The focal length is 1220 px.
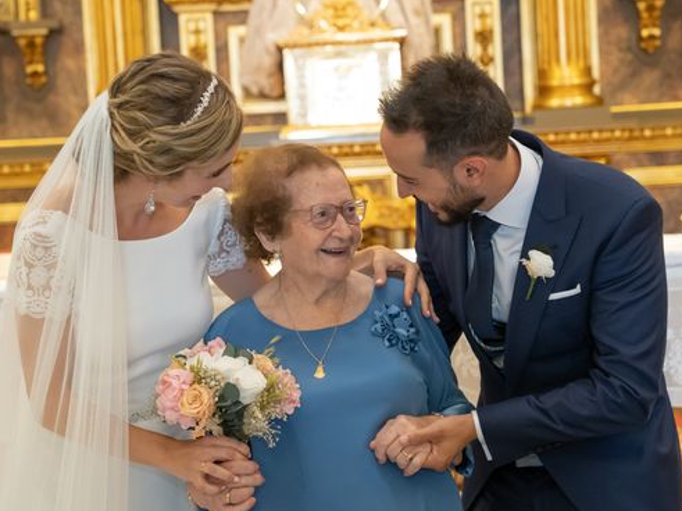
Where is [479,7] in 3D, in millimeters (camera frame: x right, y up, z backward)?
(853, 1523, -7492)

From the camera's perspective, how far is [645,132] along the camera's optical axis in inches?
288

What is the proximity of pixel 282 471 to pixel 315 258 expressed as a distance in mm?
484

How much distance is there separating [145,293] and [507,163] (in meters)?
0.97

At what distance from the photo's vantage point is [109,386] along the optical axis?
9.39 ft

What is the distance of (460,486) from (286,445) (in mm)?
2600

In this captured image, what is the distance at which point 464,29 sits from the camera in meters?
7.56

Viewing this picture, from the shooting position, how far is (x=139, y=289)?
3.09 meters

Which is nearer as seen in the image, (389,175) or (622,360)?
(622,360)

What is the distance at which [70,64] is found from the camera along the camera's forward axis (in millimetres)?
7512

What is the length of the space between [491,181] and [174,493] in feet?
3.79

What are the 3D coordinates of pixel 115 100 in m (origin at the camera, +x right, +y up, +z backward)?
(-0.53, 0.36, -2.85)

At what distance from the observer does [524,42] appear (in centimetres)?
756

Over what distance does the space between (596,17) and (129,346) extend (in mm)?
5147

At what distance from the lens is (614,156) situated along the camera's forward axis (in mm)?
7370

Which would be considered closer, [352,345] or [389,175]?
[352,345]

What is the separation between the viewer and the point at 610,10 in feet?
24.6

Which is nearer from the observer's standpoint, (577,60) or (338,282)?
(338,282)

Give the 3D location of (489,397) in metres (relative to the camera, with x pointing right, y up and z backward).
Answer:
(0.38, -0.37, -3.16)

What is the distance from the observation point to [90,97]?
7.48 metres

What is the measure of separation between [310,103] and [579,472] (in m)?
3.87
